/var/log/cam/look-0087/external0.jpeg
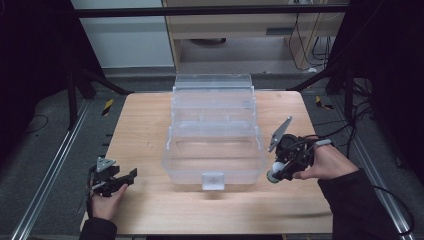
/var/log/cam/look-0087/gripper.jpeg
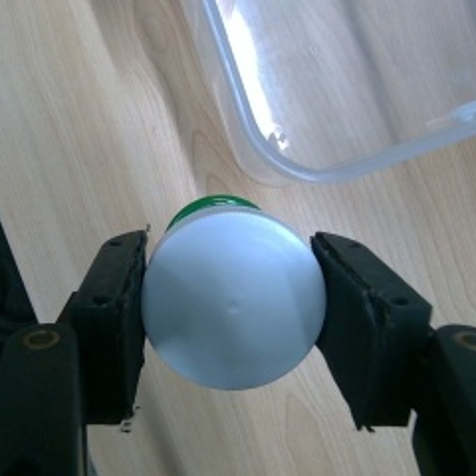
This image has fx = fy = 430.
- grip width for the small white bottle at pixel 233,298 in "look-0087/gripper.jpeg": 3.8 centimeters
